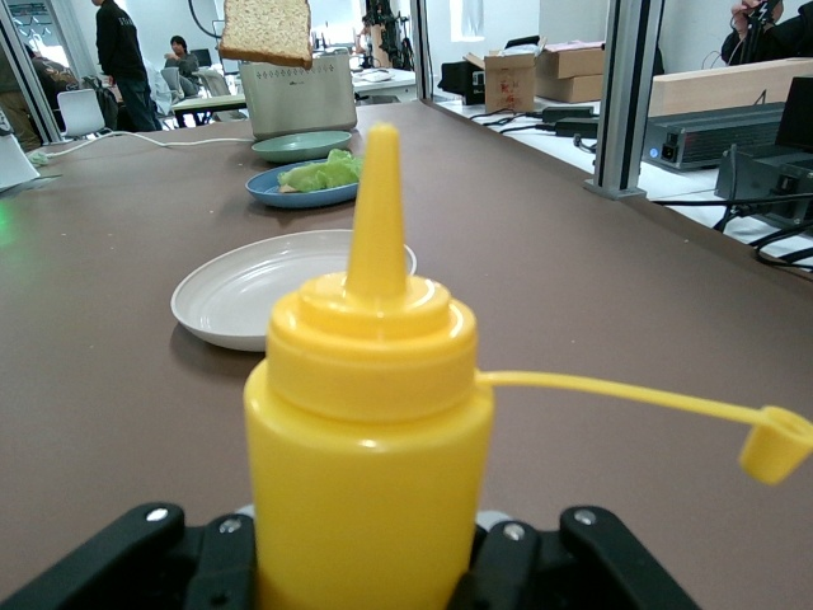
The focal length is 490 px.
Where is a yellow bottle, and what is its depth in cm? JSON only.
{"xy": [371, 413], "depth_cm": 7.9}
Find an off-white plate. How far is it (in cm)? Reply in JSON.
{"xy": [224, 301], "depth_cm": 41.9}
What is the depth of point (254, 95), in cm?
107.6
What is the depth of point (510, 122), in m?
1.160
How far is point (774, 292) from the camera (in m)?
0.369
